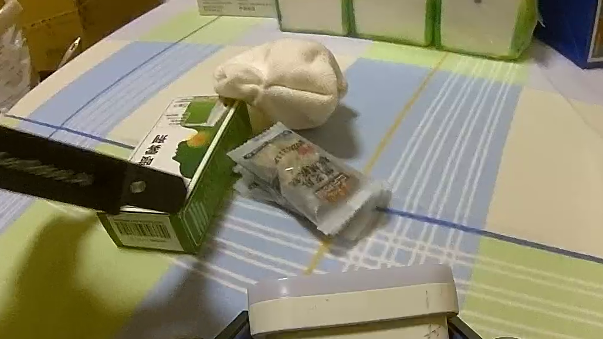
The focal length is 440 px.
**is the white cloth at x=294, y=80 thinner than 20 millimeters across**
No.

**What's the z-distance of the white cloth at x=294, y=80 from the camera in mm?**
245

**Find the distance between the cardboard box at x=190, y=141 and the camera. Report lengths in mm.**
244

